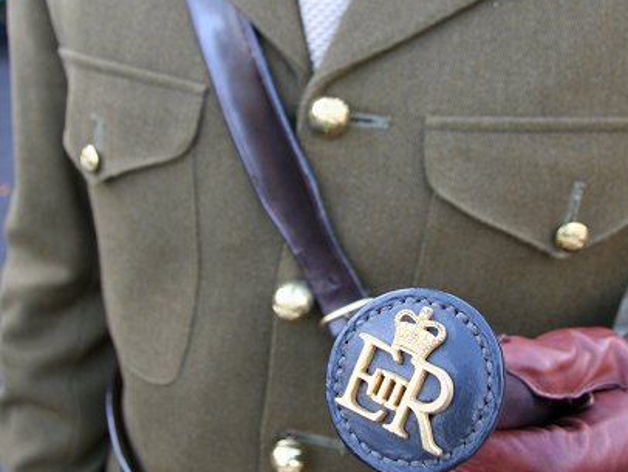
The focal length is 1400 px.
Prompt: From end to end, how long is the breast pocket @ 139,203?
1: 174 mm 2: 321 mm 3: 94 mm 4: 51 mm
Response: 1

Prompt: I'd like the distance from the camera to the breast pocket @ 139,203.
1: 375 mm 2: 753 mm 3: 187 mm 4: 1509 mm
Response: 2

